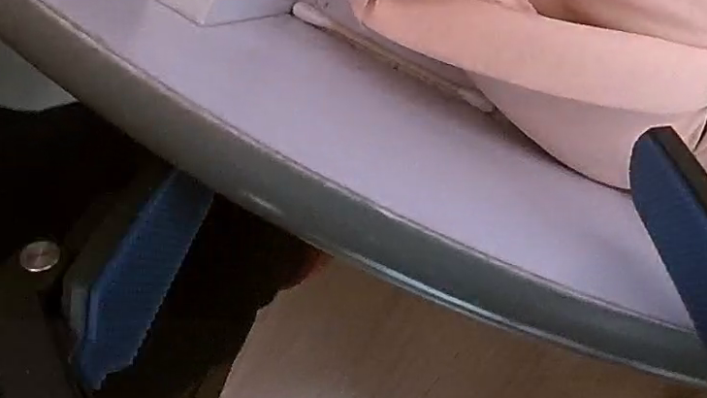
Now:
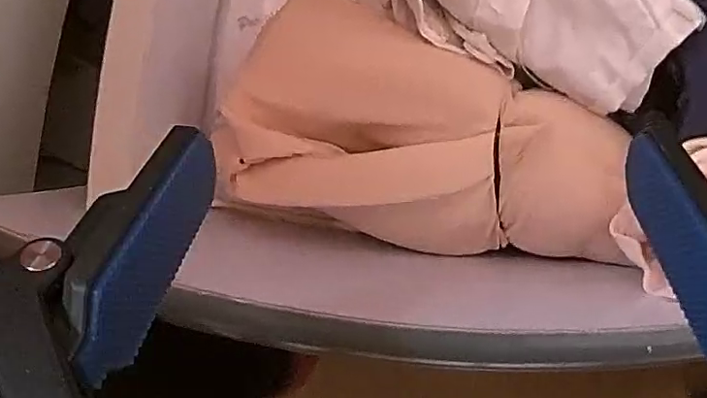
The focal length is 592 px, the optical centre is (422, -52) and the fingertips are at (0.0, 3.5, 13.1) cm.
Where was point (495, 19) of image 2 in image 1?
out of view
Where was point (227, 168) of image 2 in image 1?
out of view
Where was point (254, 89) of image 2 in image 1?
out of view
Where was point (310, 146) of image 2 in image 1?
out of view
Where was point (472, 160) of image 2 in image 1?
[698, 79]
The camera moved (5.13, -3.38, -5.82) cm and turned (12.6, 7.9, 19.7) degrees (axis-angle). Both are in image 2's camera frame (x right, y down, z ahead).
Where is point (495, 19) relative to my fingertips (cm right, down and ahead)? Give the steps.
Match in image 1: out of view, so can't triangulate
Depth by eye ≈ 21.9 cm
Right of the camera = (x - centre x) × depth / focal length = (495 - 422) × 21.9 / 592 = 2.7 cm
Down from the camera = (y - centre y) × depth / focal length = (19 - (-52)) × 21.9 / 592 = 2.6 cm
Offset = (right, down, depth) - fingertips = (2.7, 2.6, 21.9) - (0.0, 3.5, 13.1) = (2.7, -0.9, 8.8) cm
Is that point where the fingertips would close? no
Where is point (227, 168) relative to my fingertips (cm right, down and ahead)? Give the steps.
Match in image 1: out of view, so can't triangulate
Depth by eye ≈ 22.2 cm
Right of the camera ≈ -8.0 cm
Down from the camera ≈ 9.0 cm
Offset = (right, down, depth) - fingertips = (-8.0, 9.0, 22.2) - (0.0, 3.5, 13.1) = (-8.0, 5.5, 9.1) cm
Is that point where the fingertips would close? no
